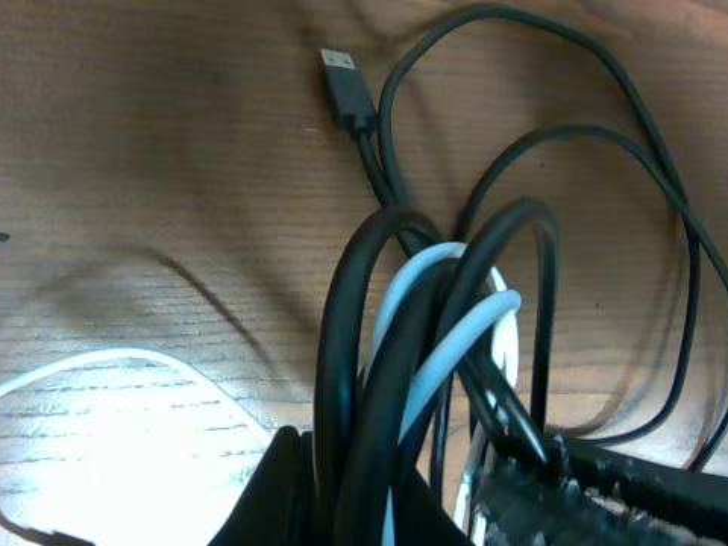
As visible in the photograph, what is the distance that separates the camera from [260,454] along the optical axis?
19.4 cm

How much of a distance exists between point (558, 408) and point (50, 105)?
254 millimetres

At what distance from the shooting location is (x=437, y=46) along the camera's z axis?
0.667 ft

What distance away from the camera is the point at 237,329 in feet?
0.606

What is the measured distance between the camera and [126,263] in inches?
6.56

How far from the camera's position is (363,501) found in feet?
0.224

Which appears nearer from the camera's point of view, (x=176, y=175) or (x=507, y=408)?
(x=507, y=408)

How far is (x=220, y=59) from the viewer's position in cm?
17.1

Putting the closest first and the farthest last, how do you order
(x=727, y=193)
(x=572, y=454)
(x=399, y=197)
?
(x=572, y=454), (x=399, y=197), (x=727, y=193)

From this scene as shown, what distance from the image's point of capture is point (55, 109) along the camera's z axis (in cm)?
15.3

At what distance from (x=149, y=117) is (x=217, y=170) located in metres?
0.029

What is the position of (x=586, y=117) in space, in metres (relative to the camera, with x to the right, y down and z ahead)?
(0.104, -0.073, 0.237)

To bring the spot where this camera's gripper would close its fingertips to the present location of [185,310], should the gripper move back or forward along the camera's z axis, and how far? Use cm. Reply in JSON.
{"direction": "forward", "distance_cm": 8.1}

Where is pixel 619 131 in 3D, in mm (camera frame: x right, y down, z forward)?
(123, -69, 245)

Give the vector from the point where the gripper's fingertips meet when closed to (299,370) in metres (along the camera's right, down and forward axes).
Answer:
(-0.019, 0.005, 0.101)

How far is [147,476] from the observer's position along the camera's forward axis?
17.8 centimetres

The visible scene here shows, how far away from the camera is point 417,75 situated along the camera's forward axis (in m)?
0.201

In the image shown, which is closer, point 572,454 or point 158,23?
point 572,454

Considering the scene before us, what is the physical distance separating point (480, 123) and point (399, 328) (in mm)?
159

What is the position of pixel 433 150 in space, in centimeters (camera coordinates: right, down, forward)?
(2.8, -5.1, 20.8)

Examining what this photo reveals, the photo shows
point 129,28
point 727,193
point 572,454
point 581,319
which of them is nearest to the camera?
point 572,454

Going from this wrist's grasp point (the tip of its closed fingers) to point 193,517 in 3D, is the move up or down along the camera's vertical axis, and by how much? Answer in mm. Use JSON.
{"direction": "down", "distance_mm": 62}

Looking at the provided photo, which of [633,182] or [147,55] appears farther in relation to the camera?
[633,182]

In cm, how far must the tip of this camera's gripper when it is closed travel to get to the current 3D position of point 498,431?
4.7

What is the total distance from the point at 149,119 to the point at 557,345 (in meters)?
0.207

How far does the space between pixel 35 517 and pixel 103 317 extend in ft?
0.247

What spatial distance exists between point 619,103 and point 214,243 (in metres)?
0.202
